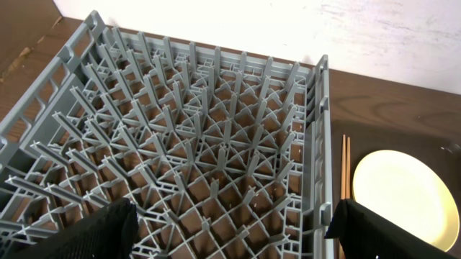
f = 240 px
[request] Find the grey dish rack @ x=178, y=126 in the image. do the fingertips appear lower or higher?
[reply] lower
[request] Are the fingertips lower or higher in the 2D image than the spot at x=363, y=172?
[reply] lower
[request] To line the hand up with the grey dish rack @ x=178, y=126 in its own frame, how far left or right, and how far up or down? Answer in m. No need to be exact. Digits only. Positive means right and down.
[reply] [-0.10, 0.12]
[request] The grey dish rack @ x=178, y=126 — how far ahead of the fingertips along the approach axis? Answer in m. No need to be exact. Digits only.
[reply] 0.34
